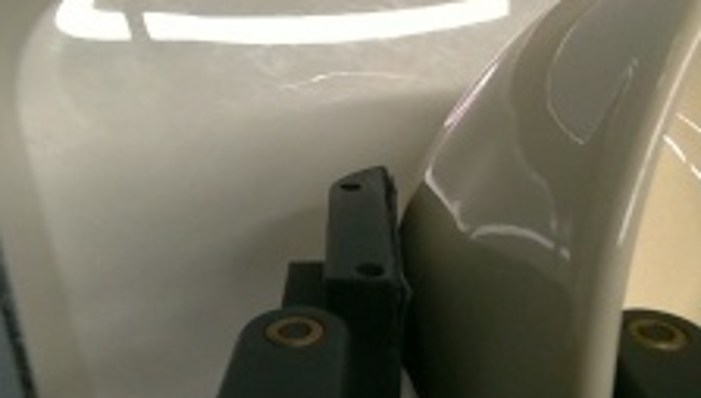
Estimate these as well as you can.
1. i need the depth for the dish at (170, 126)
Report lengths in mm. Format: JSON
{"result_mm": 122}
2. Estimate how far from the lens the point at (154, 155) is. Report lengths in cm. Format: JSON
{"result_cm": 12.1}
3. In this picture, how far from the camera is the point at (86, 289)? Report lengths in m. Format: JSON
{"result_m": 0.116}
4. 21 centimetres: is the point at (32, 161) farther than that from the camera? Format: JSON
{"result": false}
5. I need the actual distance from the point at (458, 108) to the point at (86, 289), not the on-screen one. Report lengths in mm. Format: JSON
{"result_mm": 81}
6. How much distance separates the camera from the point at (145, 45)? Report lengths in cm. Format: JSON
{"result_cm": 12.0}
